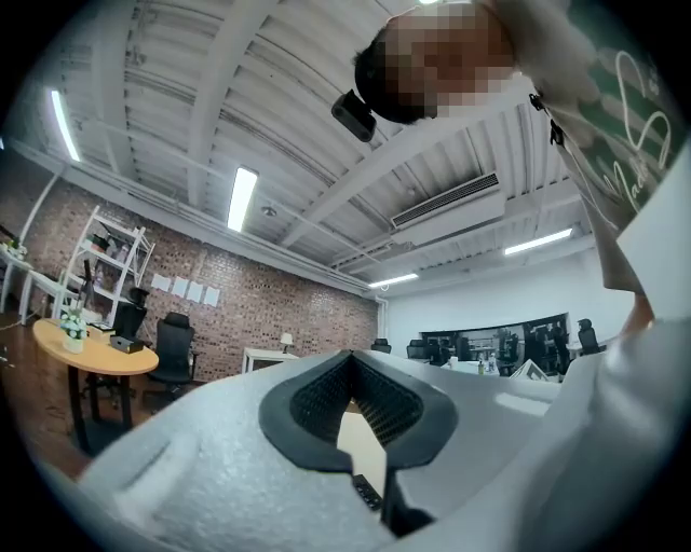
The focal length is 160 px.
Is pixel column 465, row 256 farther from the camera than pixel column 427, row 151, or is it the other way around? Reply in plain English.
When pixel column 465, row 256 and pixel column 427, row 151 are compared by camera distance, the farther is pixel column 465, row 256.
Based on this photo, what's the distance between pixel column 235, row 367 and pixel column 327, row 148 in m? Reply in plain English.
Taking depth into account, pixel column 235, row 367 and pixel column 327, row 148 are 3.35 metres apart.
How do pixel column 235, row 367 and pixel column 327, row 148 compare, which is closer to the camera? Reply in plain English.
Of pixel column 235, row 367 and pixel column 327, row 148, the shallower in depth is pixel column 327, row 148.
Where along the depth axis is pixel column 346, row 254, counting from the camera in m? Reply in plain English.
Pixel column 346, row 254 is at a depth of 3.32 metres.
